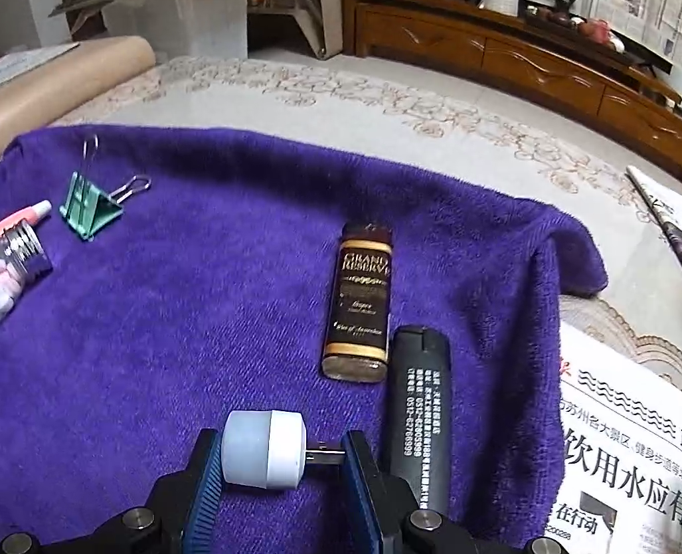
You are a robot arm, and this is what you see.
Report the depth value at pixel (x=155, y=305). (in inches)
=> around 6.2 in
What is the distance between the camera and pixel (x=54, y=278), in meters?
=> around 0.167 m
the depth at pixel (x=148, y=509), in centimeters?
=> around 6.8 cm
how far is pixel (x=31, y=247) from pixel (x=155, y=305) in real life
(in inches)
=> around 2.8 in
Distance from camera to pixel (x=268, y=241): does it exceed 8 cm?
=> yes
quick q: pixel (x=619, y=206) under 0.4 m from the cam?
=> yes
